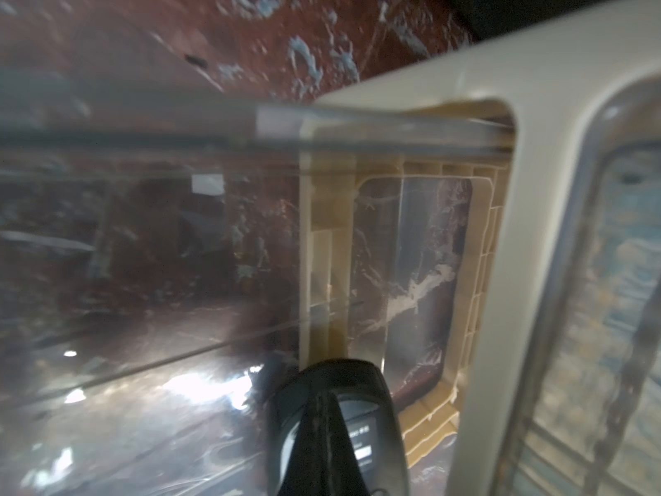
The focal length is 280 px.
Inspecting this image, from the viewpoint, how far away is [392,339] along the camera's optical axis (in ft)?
0.592

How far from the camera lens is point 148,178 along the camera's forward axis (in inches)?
3.34

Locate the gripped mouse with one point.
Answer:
(353, 378)

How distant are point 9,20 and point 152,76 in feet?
0.094

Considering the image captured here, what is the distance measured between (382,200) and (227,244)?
8.1 cm

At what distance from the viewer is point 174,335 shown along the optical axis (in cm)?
10.0

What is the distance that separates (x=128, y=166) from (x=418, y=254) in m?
0.151

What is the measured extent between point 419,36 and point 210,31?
3.89 inches

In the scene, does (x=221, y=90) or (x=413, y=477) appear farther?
(x=413, y=477)

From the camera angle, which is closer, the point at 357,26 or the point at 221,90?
the point at 221,90

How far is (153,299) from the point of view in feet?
0.307

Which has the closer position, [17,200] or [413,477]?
[17,200]

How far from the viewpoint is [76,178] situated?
0.075m

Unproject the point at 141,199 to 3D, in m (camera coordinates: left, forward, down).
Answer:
(0.059, 0.085, -0.014)

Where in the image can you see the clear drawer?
(96, 141)

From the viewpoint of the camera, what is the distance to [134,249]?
0.285 feet

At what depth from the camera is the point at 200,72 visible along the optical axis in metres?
0.086

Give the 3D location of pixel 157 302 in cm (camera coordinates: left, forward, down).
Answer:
(6.0, 9.4, 1.8)

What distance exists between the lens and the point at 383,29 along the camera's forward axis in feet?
0.399
